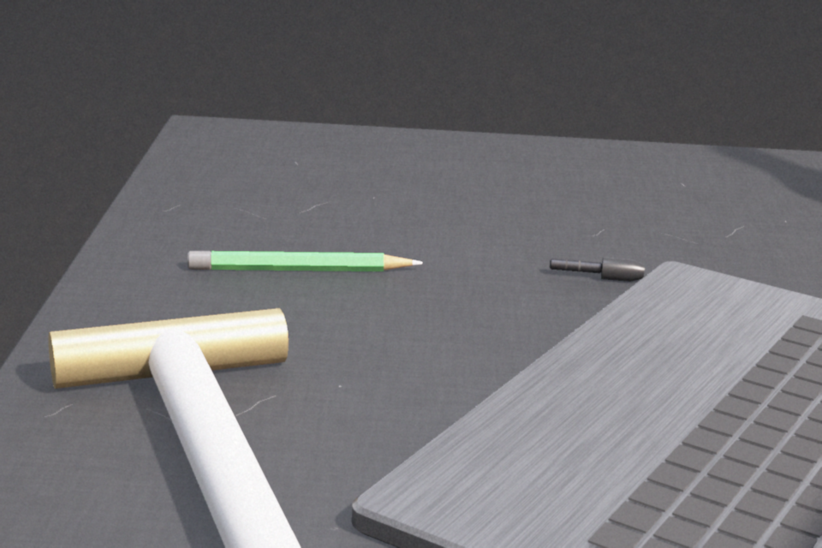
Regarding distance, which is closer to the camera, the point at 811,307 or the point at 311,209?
the point at 811,307

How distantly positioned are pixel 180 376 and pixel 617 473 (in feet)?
0.642

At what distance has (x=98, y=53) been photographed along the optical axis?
3849 mm

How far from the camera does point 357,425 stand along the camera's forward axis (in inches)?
25.50

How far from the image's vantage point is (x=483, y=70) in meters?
3.874

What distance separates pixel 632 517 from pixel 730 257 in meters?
0.335

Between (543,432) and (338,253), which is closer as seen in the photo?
(543,432)

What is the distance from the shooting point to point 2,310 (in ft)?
7.594

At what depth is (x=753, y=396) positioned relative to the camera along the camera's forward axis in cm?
66.5

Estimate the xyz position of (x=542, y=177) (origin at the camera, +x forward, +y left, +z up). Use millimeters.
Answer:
(984, -91, 66)

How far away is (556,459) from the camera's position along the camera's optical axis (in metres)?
0.605

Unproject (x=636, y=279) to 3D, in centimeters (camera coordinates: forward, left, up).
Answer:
(81.6, -12.9, -0.3)

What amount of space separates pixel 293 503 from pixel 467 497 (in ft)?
0.236

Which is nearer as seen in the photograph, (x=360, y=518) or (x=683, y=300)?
(x=360, y=518)

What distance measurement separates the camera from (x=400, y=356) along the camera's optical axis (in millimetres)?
716

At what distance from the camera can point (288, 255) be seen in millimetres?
806

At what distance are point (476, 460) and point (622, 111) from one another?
9.992 ft
